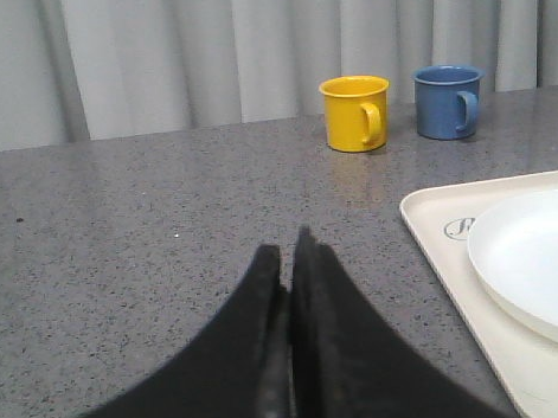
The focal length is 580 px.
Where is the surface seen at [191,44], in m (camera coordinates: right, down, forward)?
(-0.112, -0.209, 0.729)

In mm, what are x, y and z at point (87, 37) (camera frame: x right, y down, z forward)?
(-231, -207, 694)

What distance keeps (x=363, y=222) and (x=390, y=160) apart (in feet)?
0.45

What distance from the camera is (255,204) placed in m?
0.55

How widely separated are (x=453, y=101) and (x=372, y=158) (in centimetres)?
10.7

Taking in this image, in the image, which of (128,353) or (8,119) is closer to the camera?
(128,353)

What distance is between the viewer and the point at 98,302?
0.43m

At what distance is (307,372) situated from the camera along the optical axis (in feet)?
0.29

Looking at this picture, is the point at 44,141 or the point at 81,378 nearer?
the point at 81,378

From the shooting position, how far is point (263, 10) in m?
0.70

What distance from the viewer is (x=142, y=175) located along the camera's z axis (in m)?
0.64

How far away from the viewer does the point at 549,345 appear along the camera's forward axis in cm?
34.2

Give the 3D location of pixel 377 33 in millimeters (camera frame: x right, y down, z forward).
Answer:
(126, -225, 726)

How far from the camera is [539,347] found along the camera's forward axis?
1.119ft

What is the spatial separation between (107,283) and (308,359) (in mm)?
390

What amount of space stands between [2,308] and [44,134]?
1.202 feet

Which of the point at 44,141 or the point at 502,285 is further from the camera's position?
the point at 44,141

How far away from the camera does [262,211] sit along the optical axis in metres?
0.54

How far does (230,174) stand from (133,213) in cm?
11.3

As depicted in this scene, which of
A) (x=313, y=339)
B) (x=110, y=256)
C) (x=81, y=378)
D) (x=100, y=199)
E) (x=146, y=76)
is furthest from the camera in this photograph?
(x=146, y=76)

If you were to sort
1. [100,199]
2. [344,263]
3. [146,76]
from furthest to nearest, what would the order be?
[146,76] > [100,199] > [344,263]

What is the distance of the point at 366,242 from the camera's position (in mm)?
468

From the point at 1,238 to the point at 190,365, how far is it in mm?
526
